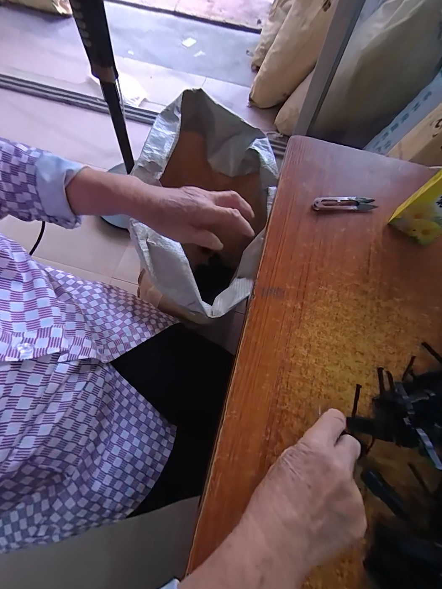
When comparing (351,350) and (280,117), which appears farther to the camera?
(280,117)

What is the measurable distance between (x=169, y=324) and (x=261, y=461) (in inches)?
9.81

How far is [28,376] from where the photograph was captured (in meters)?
0.224

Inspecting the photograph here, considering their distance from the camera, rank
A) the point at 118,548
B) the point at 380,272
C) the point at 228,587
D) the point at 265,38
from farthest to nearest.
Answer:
the point at 265,38 → the point at 118,548 → the point at 380,272 → the point at 228,587

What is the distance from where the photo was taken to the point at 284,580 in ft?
0.554

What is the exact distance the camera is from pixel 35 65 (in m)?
1.488

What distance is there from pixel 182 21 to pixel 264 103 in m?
0.902

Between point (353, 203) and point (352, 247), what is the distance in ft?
0.257

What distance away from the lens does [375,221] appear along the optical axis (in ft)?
1.238

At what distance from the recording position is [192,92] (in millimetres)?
455

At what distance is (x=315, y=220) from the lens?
1.243 feet

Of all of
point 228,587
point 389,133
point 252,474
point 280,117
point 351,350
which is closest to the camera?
point 228,587

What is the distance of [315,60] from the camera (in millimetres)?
1007

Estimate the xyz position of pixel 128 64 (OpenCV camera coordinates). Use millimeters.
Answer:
(-498, -1243, 1317)

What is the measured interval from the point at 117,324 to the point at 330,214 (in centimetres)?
37.4

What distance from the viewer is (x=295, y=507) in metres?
0.194

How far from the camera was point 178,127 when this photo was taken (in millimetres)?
438

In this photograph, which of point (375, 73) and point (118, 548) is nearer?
point (118, 548)

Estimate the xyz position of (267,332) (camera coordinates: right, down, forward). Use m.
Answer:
(0.061, 0.050, 0.320)

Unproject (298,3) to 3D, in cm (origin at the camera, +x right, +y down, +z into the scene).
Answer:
(31.9, -119.8, 100.2)

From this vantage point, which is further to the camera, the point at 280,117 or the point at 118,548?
the point at 280,117

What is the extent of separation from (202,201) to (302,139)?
0.269 meters

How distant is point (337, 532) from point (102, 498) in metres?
0.287
